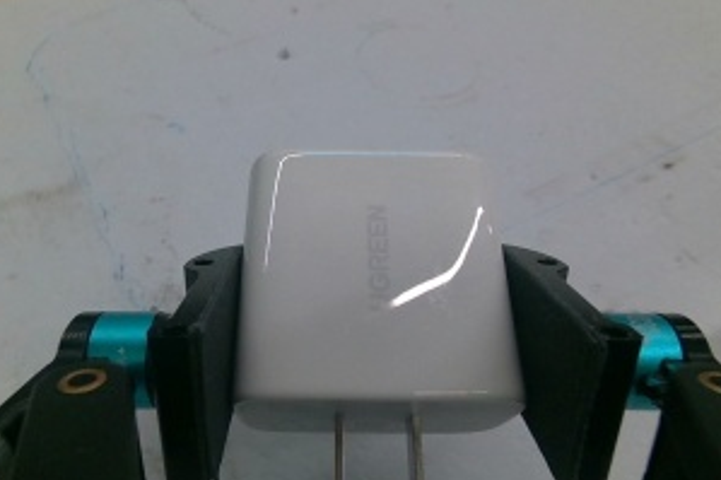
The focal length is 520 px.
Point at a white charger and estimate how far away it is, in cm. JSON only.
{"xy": [377, 350], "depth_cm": 9.1}
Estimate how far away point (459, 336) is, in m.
0.093
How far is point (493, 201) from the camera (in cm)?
11.1
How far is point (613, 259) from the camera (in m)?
0.159
